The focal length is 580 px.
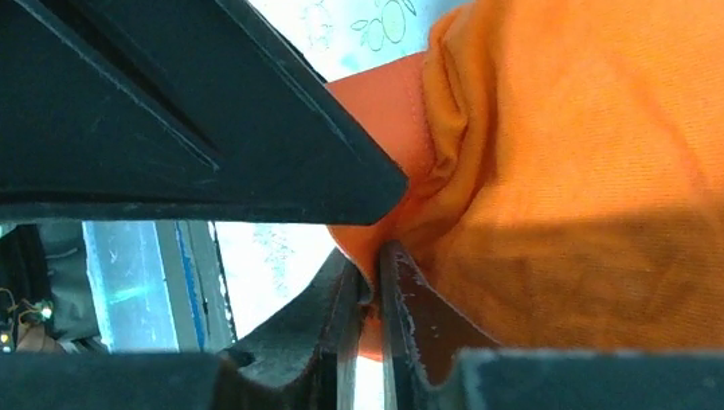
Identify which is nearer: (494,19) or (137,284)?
(494,19)

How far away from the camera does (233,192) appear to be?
0.361 feet

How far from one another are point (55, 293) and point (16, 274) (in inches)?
2.47

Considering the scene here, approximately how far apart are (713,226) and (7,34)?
0.388ft

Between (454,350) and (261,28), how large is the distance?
0.06m

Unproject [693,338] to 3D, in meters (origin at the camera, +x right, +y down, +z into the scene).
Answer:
(0.057, 0.023, 0.100)

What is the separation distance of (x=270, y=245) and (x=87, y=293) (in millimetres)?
719

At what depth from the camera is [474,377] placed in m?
0.04

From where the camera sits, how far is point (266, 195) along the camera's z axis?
11.1cm

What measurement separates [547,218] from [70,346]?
0.96m

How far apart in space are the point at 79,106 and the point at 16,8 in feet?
0.06

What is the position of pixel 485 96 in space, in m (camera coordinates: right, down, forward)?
(0.028, -0.025, 0.129)

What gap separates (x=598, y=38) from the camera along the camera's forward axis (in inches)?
4.18

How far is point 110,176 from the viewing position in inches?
4.15

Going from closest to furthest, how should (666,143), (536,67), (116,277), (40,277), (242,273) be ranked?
(666,143) → (536,67) → (242,273) → (116,277) → (40,277)

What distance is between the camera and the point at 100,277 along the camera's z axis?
28.44 inches

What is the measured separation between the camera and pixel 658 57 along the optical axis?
0.10 metres

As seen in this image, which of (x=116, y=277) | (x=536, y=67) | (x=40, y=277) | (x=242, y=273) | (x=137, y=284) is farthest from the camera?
(x=40, y=277)

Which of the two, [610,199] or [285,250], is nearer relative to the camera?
[610,199]

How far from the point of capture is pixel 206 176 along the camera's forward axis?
0.11 meters

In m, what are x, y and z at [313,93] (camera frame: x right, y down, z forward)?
(-0.009, -0.020, 0.103)

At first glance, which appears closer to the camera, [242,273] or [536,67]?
[536,67]

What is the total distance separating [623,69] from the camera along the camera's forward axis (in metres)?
0.10
